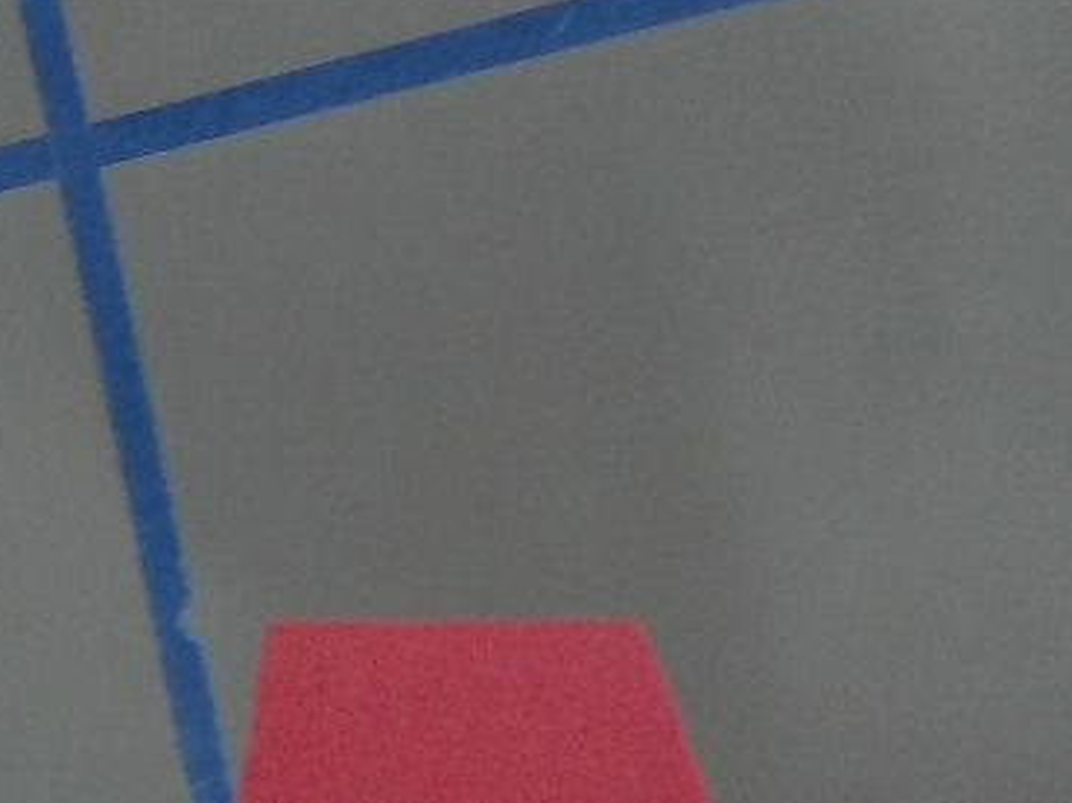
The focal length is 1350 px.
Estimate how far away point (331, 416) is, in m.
0.283
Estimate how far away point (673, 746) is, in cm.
14.1
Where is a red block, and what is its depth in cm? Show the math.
Location: (465, 769)
Edges: (246, 769), (693, 769)
Apparent size = 693 - 246 = 447 px
Actual size: about 4.6 cm
Depth = focal length * actual size / apparent size = 1350 * 4.6 / 447 = 13.9 cm
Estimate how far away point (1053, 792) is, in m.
0.251
